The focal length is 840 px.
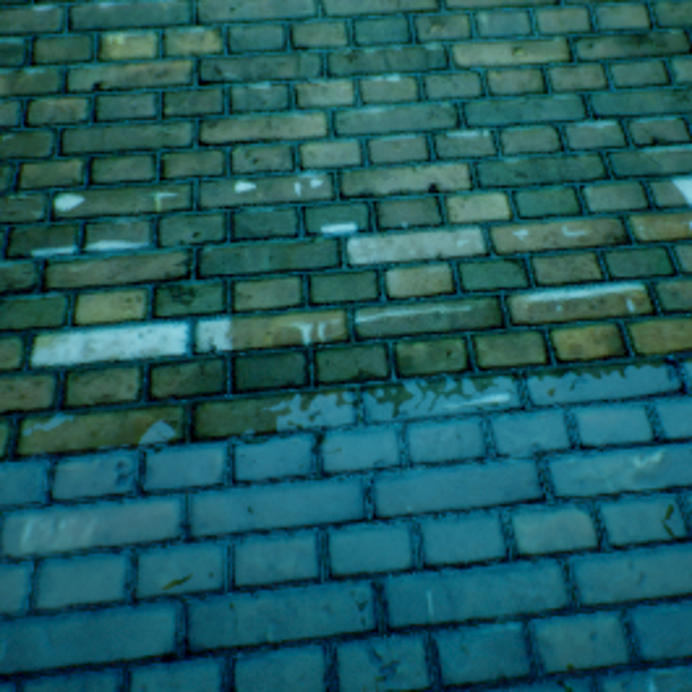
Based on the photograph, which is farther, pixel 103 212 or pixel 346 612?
pixel 103 212

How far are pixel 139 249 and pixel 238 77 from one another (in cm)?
53

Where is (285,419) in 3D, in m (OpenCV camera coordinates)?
(-0.11, 0.13, 1.56)

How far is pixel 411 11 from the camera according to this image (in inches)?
81.8

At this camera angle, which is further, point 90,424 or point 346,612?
point 90,424

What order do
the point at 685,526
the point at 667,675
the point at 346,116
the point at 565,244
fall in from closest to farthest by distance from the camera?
the point at 667,675 → the point at 685,526 → the point at 565,244 → the point at 346,116

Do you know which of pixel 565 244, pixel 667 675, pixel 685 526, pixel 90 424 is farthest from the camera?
pixel 565 244

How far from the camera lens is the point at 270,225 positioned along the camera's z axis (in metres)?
1.81

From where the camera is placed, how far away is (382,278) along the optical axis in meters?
1.73

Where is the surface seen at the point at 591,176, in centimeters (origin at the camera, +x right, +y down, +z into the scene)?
(56, -39, 186)

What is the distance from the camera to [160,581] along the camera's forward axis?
140 centimetres

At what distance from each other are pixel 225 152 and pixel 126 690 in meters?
1.14

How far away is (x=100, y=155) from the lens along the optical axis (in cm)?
192

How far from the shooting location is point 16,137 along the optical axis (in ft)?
6.40

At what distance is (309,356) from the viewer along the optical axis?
164 centimetres

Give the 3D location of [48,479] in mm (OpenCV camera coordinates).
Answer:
(-517, 228, 1515)

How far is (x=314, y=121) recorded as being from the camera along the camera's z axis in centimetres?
196

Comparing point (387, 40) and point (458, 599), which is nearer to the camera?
point (458, 599)

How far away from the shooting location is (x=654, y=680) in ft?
4.21

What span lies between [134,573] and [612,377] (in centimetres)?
93

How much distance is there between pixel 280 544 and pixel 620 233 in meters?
0.97

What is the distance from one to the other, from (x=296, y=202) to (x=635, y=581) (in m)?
1.03

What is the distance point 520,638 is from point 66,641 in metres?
0.71
